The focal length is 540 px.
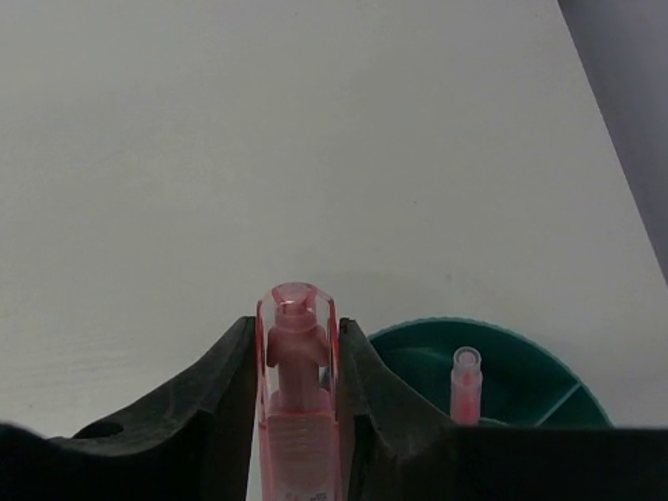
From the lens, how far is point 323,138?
37.0 centimetres

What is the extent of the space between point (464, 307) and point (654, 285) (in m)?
0.131

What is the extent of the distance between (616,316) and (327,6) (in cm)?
29.8

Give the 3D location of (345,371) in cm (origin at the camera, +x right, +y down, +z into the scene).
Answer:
(0.2, 2.4, 10.5)

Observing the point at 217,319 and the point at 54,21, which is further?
the point at 54,21

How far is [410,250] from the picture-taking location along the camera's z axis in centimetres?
34.8

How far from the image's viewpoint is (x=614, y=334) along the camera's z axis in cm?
34.3

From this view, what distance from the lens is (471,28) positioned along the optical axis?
416mm

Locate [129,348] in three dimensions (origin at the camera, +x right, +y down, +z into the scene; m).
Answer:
(-0.119, 0.057, 0.309)

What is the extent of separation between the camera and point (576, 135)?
392 mm

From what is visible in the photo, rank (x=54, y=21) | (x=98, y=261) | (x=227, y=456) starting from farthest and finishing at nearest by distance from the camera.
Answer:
(x=54, y=21)
(x=98, y=261)
(x=227, y=456)

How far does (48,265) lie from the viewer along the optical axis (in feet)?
1.052

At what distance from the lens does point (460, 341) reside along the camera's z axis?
0.253 m

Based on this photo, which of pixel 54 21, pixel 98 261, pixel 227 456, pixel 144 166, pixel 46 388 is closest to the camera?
pixel 227 456

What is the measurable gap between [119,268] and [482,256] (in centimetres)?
22.8

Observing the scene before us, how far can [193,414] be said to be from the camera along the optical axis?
0.267 feet

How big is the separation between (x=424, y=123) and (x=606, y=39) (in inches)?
7.08

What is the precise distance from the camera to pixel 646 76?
0.402 meters

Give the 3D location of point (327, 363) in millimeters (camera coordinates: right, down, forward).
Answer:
(-2, 30, 144)

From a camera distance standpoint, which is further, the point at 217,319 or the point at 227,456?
the point at 217,319

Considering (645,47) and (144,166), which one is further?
(645,47)

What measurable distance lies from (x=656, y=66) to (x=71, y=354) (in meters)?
0.435

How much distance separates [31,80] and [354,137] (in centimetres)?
22.4
